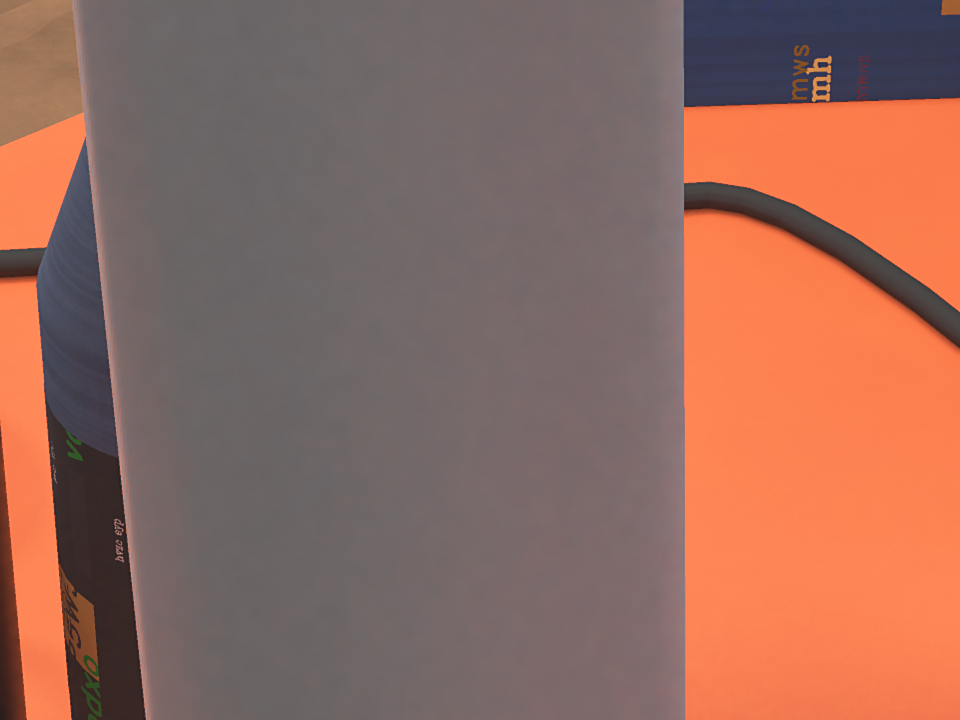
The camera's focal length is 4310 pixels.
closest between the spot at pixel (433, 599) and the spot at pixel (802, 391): The spot at pixel (433, 599)
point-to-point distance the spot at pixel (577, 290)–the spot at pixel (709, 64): 664 mm
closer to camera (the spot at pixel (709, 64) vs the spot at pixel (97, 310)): The spot at pixel (97, 310)
